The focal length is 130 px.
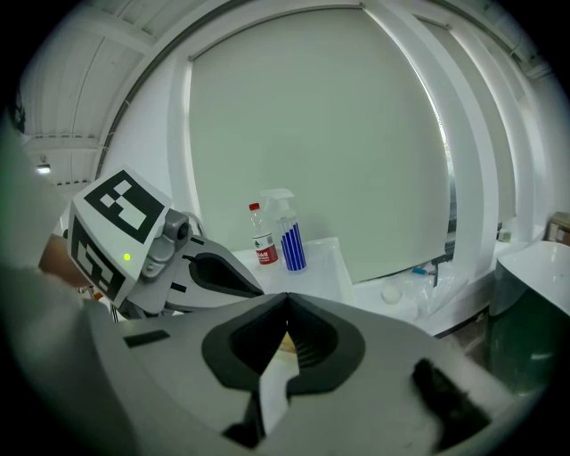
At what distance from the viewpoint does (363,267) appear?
0.67 m

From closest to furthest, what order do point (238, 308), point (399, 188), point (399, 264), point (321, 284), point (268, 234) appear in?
point (238, 308) → point (321, 284) → point (268, 234) → point (399, 188) → point (399, 264)

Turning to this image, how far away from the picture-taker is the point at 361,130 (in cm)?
53.9

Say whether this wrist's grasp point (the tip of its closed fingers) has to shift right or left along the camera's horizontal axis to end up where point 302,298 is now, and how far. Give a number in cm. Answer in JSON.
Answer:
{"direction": "right", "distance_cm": 1.8}

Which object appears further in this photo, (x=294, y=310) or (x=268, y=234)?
(x=268, y=234)

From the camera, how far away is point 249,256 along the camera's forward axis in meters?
0.52

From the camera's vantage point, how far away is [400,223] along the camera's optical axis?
0.60 metres

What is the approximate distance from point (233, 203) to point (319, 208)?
0.47 metres

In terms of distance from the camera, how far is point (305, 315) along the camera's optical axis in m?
0.08

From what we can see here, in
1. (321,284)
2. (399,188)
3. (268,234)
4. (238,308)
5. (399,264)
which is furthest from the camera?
(399,264)

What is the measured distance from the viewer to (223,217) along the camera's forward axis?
0.76 metres

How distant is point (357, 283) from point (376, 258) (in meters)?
0.18

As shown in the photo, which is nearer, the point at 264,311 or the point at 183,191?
the point at 264,311

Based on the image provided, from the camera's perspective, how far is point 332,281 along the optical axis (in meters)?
0.28

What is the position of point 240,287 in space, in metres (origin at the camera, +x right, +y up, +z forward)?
(-0.054, -0.072, 0.146)

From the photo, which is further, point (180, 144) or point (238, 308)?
point (180, 144)

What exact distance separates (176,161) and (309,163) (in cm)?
79.8

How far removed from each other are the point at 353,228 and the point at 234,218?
0.65 meters

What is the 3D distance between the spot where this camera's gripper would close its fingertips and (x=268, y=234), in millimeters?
304

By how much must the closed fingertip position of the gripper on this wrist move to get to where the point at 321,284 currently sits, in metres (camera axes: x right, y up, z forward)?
(0.086, -0.083, 0.187)

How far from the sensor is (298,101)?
21.99 inches

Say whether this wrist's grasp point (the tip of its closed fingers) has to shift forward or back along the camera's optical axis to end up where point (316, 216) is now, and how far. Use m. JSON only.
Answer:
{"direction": "forward", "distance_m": 0.556}

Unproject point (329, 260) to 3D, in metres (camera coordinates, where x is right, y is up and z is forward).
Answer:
(0.124, -0.102, 0.380)

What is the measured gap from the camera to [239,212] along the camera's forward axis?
2.401 ft

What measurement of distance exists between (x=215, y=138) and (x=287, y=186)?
55.1 centimetres

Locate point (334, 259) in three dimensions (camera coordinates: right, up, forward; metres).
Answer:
(0.135, -0.096, 0.365)

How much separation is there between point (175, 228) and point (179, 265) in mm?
35
